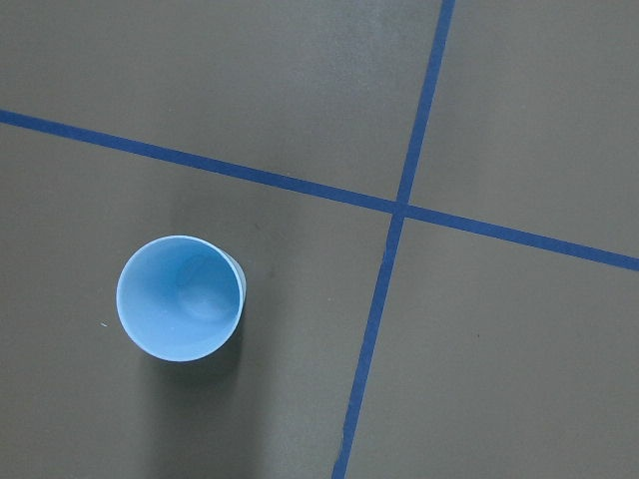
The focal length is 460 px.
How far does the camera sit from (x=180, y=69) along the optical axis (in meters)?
0.37

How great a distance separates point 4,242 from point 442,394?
1.223 feet

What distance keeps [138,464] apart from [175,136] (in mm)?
265

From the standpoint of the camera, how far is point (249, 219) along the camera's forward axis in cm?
37.1

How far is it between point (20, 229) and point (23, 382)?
0.12 metres

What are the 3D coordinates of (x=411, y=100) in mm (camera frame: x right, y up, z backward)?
(75, 111, -373)

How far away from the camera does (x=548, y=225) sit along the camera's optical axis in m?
0.37

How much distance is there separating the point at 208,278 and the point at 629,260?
342 millimetres

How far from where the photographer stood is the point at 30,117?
37.0 cm

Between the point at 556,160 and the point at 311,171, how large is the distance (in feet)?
0.66

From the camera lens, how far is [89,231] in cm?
37.0

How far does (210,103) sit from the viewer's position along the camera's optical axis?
0.37m

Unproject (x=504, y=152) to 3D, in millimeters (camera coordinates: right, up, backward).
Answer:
(150, 69, -373)

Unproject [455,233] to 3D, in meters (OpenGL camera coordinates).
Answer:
(0.110, 0.004, -0.372)

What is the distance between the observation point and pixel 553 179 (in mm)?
373

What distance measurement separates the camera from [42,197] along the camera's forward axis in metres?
0.37

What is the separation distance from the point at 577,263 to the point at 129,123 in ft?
1.25

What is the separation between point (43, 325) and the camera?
1.208 ft
